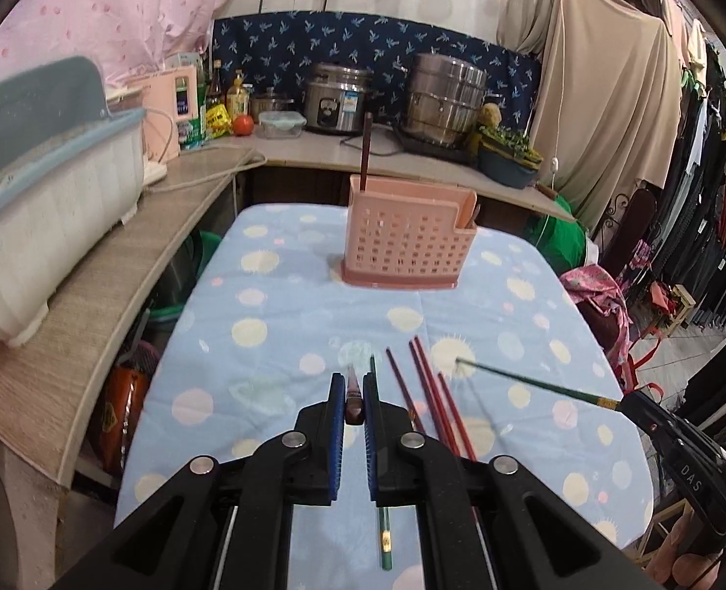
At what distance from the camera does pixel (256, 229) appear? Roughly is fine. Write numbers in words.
Twenty-one inches
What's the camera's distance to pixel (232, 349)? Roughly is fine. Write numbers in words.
Thirteen inches
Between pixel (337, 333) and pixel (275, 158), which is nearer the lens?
Pixel (337, 333)
